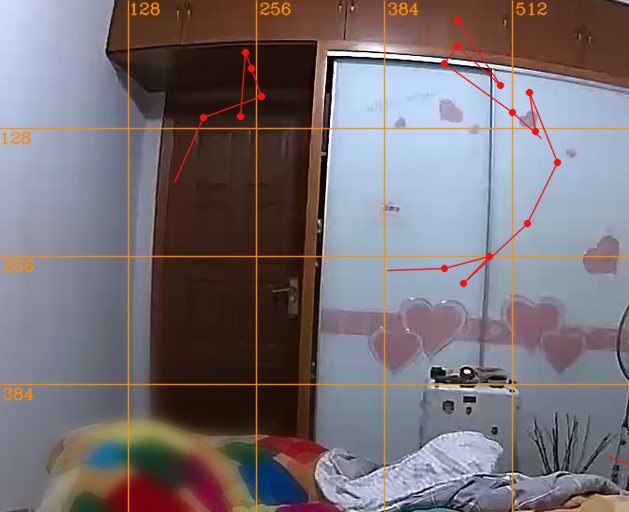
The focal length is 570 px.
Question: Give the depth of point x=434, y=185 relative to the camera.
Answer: About 243 cm.

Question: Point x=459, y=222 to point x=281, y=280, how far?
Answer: About 106 cm.

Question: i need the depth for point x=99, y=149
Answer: About 258 cm.

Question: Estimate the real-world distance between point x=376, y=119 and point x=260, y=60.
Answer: About 67 cm.

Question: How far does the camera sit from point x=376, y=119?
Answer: About 247 cm.

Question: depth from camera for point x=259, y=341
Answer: About 304 cm.

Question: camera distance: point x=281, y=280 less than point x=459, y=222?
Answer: No.

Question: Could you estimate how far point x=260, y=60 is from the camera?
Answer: About 268 cm.

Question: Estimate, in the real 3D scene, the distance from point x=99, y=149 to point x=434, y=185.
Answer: About 155 cm.

